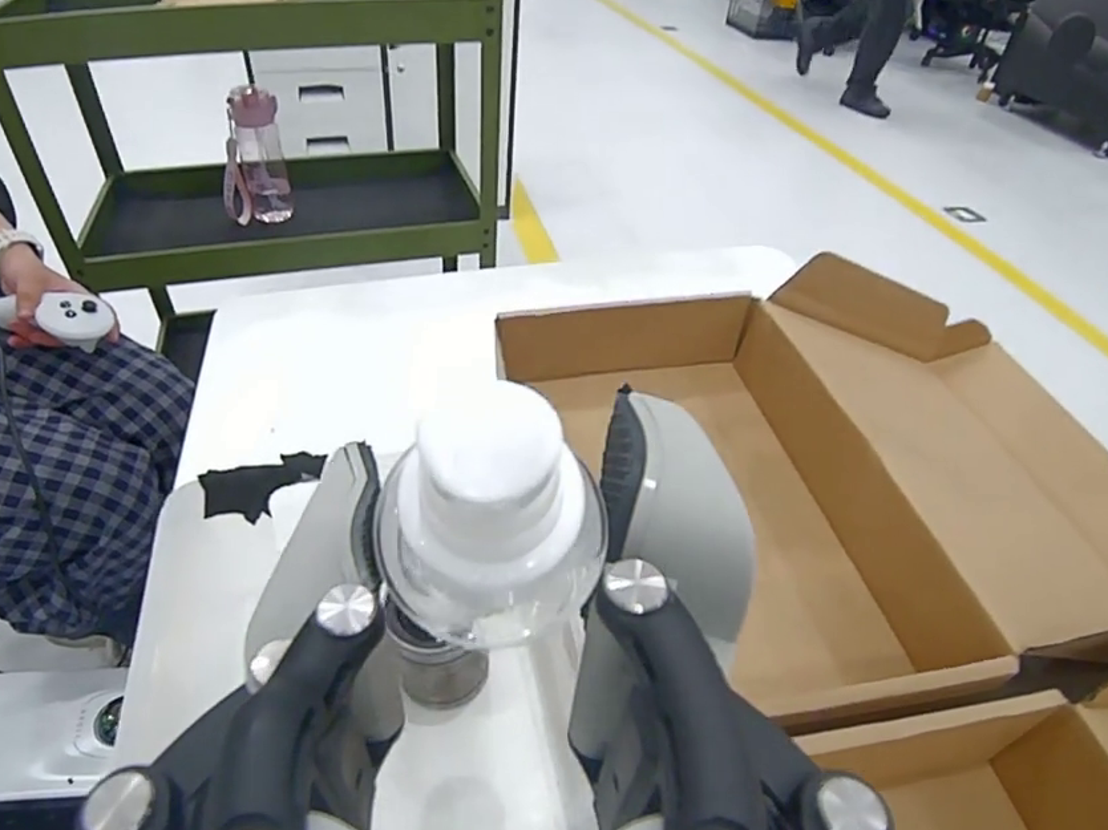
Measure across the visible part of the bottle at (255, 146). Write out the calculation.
Actual span ~ 21.7 cm
Endpoints: (253, 87), (259, 221)
Apparent span = sqrt((259 - 253)**2 + (221 - 87)**2) = 134 px
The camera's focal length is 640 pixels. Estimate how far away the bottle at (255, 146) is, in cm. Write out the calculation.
Distance from the camera = focal length * actual span / apparent span = 640 * 21.7 / 134 = 103.6 cm
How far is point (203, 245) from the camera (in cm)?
105.3
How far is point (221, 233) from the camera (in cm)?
107.6
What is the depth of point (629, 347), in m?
0.52
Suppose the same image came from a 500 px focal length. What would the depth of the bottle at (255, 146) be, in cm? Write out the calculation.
Distance from the camera = focal length * actual span / apparent span = 500 * 21.7 / 134 = 81.0 cm
